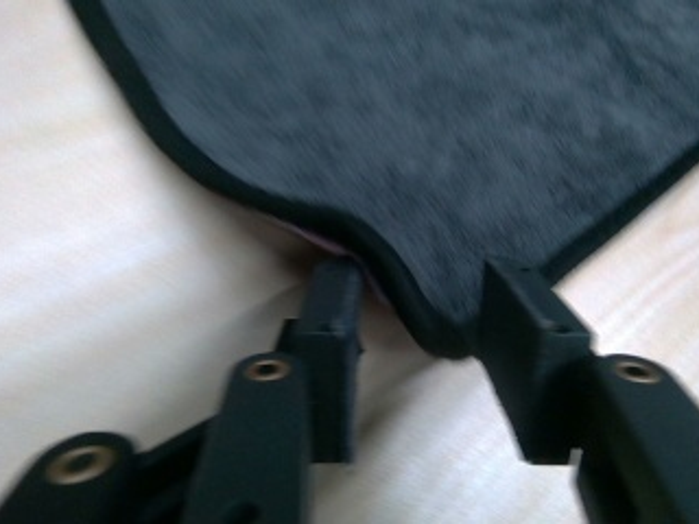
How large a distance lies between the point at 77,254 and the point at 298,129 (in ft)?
0.24

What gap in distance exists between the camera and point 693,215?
18.2 cm

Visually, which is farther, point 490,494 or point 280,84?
point 280,84

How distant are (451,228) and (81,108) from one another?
0.12 metres

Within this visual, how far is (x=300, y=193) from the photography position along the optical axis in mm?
146

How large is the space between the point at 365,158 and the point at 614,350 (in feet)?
0.33

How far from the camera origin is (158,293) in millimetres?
124

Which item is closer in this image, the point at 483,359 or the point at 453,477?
the point at 483,359

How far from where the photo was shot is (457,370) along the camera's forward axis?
12.9 centimetres

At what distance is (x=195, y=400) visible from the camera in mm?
115

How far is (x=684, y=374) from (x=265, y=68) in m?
0.17

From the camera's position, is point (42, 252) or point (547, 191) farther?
point (547, 191)

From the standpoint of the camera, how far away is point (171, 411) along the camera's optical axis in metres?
0.11

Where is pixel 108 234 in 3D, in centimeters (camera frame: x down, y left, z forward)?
(-0.7, 6.3, 12.7)

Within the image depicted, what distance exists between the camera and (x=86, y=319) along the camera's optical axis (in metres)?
0.12

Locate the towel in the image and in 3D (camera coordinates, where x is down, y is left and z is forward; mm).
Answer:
(464,108), at (-59, -44, 178)

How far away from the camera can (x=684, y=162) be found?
0.19 m

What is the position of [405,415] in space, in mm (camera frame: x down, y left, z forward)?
(40, -15, 123)
